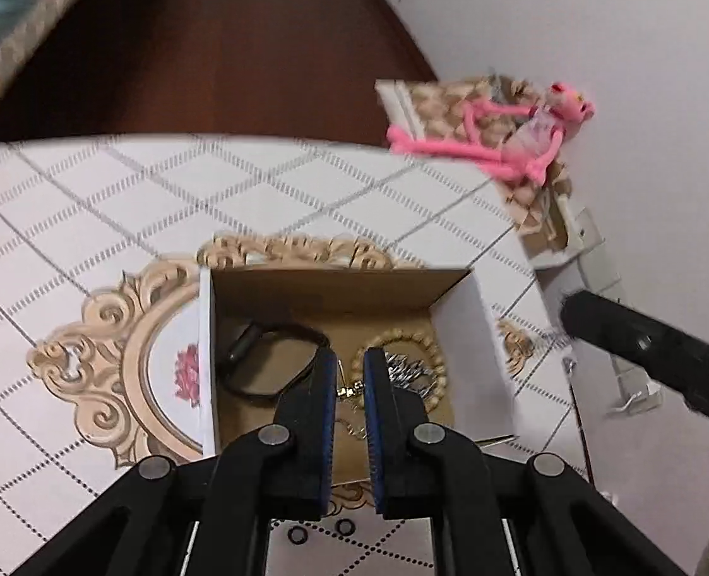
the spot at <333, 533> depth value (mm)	222
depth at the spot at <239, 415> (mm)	237
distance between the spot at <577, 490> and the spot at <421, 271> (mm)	195
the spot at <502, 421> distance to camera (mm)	227
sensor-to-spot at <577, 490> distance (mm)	60
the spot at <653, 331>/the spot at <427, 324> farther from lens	spot at <427, 324>
